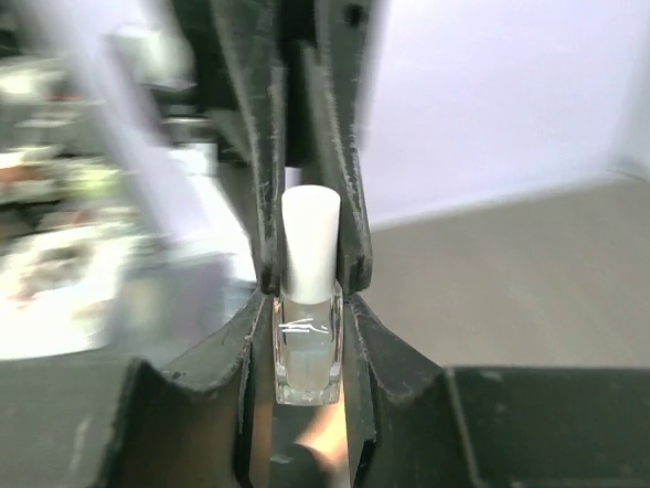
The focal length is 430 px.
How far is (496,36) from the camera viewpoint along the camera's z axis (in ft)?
2.387

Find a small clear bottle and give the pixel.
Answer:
(308, 358)

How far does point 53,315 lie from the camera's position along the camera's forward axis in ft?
2.312

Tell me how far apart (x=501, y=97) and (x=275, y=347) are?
2.670 feet

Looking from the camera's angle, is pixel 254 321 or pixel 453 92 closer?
pixel 254 321

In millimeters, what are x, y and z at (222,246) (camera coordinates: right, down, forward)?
(-201, 5, 845)

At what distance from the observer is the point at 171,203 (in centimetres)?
84.2

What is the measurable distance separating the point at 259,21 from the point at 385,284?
0.616 metres

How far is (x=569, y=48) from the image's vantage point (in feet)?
2.475

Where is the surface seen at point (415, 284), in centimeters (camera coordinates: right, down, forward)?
(14.6, 6.5, 69.9)

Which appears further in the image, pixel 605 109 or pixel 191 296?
pixel 605 109

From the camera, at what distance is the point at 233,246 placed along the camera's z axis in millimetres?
841

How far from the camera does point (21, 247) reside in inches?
31.58

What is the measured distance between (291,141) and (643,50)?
91.6cm

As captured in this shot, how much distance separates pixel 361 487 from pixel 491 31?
31.64 inches

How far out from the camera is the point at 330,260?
119 mm

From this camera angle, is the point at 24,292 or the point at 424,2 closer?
the point at 424,2

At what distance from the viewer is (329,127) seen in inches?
4.59
